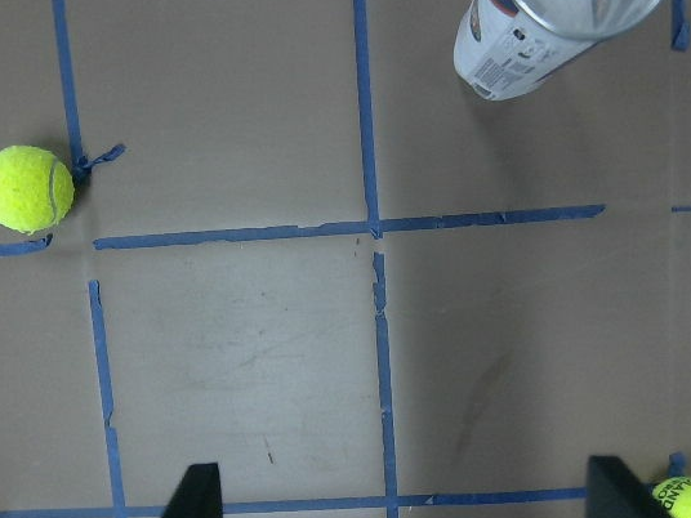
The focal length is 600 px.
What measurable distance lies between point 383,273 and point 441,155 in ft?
0.352

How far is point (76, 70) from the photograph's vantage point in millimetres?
486

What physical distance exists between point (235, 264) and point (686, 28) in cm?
40.2

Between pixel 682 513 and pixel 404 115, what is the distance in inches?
14.96

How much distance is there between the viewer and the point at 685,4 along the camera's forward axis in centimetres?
45.2

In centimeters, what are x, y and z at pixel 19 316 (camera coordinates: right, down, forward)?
(-28.0, 4.9, 51.6)

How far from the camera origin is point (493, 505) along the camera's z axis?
51.4 centimetres

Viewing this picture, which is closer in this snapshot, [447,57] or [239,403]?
[447,57]

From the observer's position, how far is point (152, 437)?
52.4cm

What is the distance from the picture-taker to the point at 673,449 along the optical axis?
498 mm

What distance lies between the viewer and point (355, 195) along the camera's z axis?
19.16 inches

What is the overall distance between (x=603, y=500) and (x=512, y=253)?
36.4 cm

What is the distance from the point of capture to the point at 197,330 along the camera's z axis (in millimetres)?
509

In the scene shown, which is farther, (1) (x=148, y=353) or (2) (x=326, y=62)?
(1) (x=148, y=353)

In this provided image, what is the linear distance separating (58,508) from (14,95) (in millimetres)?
361

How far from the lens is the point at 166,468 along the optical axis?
20.75 inches

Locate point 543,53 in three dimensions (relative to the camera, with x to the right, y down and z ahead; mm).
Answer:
(103, -107, 309)

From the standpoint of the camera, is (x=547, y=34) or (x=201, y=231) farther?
(x=201, y=231)

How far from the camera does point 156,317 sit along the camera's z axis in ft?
1.672

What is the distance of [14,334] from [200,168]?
21.9cm

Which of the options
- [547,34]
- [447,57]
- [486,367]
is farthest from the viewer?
[486,367]

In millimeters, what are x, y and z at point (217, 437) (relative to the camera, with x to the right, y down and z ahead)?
(-111, 155, 521)

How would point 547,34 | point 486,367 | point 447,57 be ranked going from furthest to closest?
point 486,367 → point 447,57 → point 547,34
